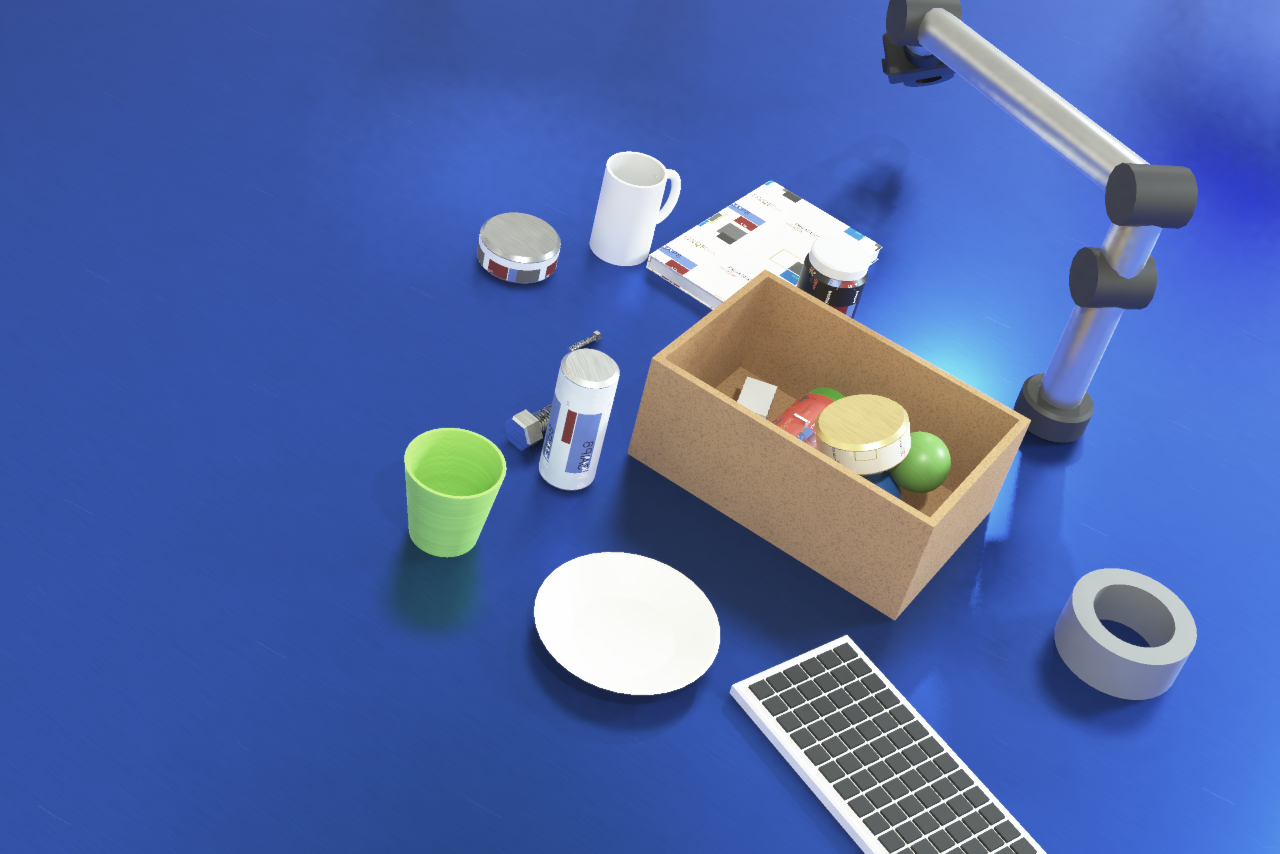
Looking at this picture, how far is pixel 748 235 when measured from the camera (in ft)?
6.735

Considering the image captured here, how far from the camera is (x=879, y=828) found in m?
1.479

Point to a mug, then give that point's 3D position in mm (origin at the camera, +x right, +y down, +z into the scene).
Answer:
(631, 207), at (-9, -229, 1946)

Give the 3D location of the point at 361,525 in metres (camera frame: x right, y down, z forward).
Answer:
(-0.245, 0.087, 1.639)

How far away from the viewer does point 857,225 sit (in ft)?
7.027

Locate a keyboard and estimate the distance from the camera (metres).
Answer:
[875, 758], 1.532 metres

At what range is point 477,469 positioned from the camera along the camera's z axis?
164.1 centimetres

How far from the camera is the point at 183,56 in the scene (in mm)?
2132

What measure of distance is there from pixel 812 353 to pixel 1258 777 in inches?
22.46

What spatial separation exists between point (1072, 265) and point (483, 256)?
59.6 cm

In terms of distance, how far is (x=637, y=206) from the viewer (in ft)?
6.383

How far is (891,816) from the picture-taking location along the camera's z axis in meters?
1.491

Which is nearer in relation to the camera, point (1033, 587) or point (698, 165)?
point (1033, 587)

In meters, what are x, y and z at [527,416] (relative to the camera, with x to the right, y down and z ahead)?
(-0.105, -0.010, 1.740)

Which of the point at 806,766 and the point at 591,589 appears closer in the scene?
the point at 806,766

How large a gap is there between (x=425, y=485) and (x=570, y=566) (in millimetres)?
149

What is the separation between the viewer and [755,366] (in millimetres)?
1891

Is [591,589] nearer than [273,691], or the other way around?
[273,691]

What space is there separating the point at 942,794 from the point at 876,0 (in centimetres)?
137.2
